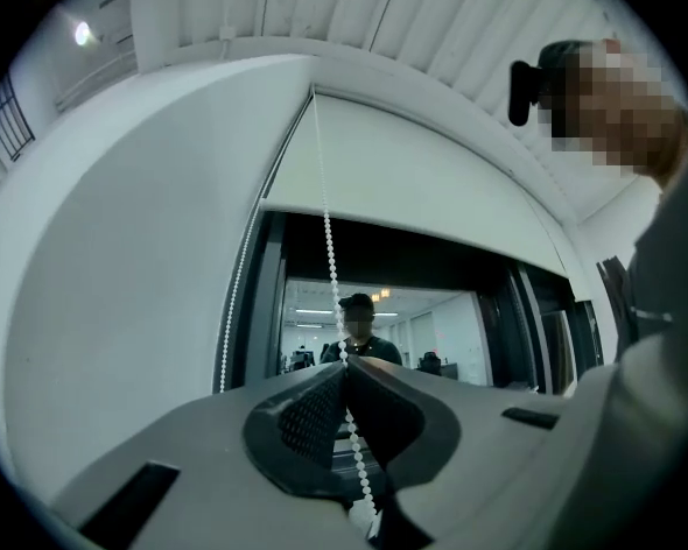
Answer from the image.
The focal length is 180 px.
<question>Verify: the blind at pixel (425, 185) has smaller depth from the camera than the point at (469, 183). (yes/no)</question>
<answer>yes</answer>
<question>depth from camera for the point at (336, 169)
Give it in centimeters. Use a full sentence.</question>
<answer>Seen from the camera, the point at (336, 169) lies at a depth of 38.1cm.</answer>
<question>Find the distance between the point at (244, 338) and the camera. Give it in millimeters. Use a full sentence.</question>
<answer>Along the camera's viewing axis, the point at (244, 338) is 243mm out.</answer>
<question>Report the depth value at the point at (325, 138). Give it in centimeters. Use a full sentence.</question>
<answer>Relative to the camera, the point at (325, 138) sits at a depth of 44.6cm.</answer>
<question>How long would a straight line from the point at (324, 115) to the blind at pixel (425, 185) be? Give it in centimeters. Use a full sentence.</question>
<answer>From the point at (324, 115) to the blind at pixel (425, 185) it is 47.8cm.</answer>
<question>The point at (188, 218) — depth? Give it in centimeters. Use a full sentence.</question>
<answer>The z-distance from the camera to the point at (188, 218) is 12.7cm.</answer>
